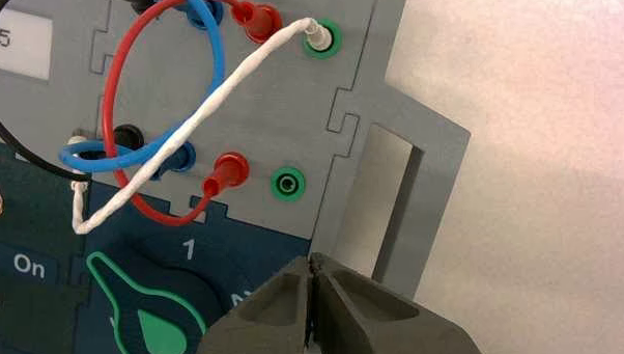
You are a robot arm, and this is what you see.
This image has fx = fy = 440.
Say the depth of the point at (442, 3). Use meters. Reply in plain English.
By my estimate, the point at (442, 3) is 0.246 metres from the camera.
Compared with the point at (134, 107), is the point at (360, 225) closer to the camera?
no
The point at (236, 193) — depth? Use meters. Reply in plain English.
The camera's distance to the point at (236, 193) comes out to 0.185 metres.
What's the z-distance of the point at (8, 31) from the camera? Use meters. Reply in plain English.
The camera's distance to the point at (8, 31) comes out to 0.179 metres.
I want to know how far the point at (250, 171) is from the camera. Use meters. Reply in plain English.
The camera is separated from the point at (250, 171) by 0.182 metres.
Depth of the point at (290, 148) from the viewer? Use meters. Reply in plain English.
In camera coordinates, the point at (290, 148) has a depth of 0.179 metres.
